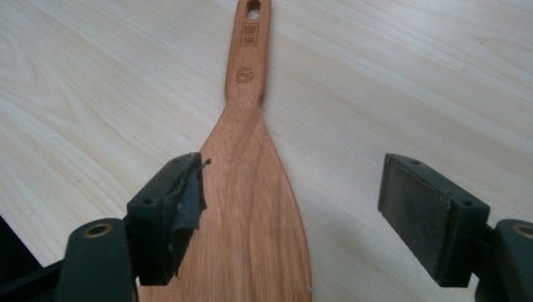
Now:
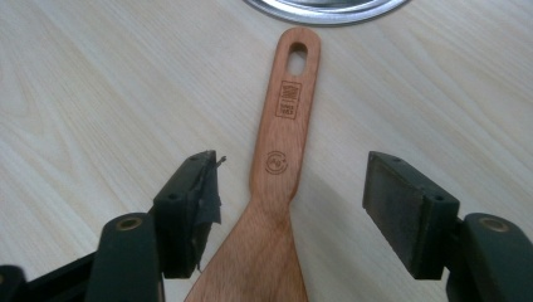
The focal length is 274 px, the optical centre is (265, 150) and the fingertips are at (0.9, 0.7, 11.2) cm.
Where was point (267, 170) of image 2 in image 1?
[237, 81]
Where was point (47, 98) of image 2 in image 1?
[52, 70]
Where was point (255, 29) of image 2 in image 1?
[220, 1]
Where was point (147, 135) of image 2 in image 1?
[138, 82]
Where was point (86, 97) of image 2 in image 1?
[85, 64]
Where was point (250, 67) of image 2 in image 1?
[218, 25]
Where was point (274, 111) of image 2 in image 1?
[239, 43]
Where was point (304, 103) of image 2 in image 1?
[262, 34]
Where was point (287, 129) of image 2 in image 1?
[251, 51]
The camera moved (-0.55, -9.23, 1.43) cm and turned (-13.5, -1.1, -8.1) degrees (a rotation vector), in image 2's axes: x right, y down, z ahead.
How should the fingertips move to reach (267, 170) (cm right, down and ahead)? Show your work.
Match in image 1: (237, 81)
Lens distortion: small
Without the rotation = (237, 81) rotated by (13.5, 1.1, 8.1) degrees = (256, 4)
Parallax in y = 4 - 170 = -166 px
Pixels from centre = 4 - 150 = -146 px
Depth = (focal length * move down - pixels from centre * move ahead) / parallax = (274 * (-9.23) - (-146) * 1.43) / (-166) = (-2529.02 - (-208.78)) / (-166) = -2320.24 / (-166) = 14.0 cm
Right of the camera = (x - centre x) * depth / focal length = (267 - 265) * 14.0 / 274 = 0.1 cm
Down from the camera = (y - centre y) * depth / focal length = (170 - 150) * 14.0 / 274 = 1.0 cm
Offset = (right, down, depth) - fingertips = (0.1, 1.0, 14.0) - (0.9, 0.7, 11.2) = (-0.8, 0.3, 2.8) cm
Between the fingers? no
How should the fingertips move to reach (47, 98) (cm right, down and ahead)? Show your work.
Match in image 1: (52, 70)
Lens distortion: small
Without the rotation = (52, 70) rotated by (13.5, 1.1, 8.1) degrees = (55, -38)
Parallax in y = -38 - 98 = -136 px
Pixels from centre = -38 - 150 = -188 px
Depth = (focal length * move down - pixels from centre * move ahead) / parallax = (274 * (-9.23) - (-188) * 1.43) / (-136) = (-2529.02 - (-268.84)) / (-136) = -2260.18 / (-136) = 16.6 cm
Right of the camera ≈ -13.4 cm
Down from the camera ≈ -3.2 cm
Offset = (right, down, depth) - fingertips = (-13.4, -3.2, 16.6) - (0.9, 0.7, 11.2) = (-14.3, -3.9, 5.4) cm
Between the fingers? no
